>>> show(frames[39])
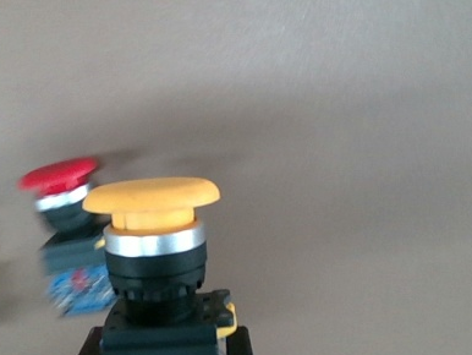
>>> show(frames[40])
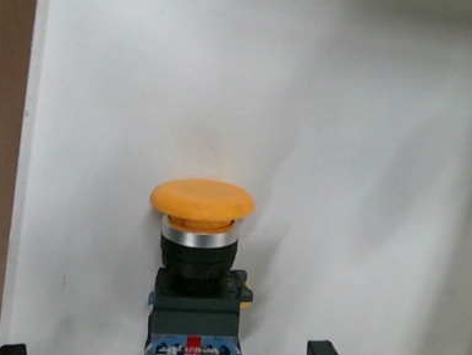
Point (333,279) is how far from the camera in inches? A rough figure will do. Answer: 8in
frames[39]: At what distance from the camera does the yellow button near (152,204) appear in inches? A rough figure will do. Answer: 5in
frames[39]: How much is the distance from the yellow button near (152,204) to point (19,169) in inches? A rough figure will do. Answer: 6in
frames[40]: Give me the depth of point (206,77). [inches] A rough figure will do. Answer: 8in
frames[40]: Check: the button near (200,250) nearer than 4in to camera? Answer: No
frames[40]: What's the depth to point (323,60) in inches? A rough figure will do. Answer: 8in
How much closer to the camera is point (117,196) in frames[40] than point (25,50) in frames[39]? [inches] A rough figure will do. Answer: 2in
